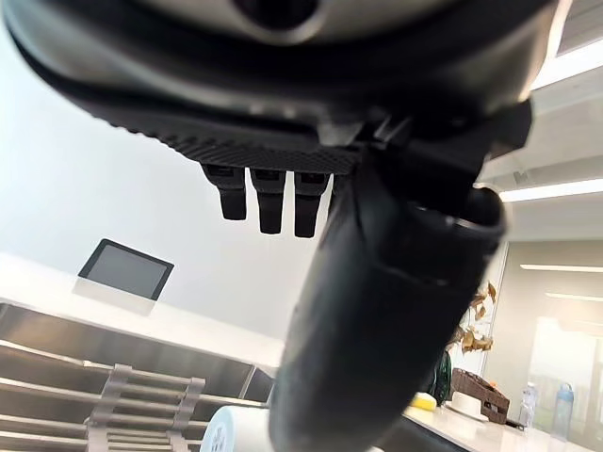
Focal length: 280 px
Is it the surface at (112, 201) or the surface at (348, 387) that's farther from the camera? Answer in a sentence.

Checking the surface at (112, 201) against the surface at (348, 387), the farther from the camera turns out to be the surface at (112, 201).

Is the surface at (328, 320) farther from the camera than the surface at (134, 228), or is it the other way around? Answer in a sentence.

Between the surface at (134, 228) and the surface at (328, 320), the one that lies farther from the camera is the surface at (134, 228).

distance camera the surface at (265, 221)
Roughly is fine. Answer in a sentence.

The estimated depth of the surface at (265, 221) from the camera is 18 cm.

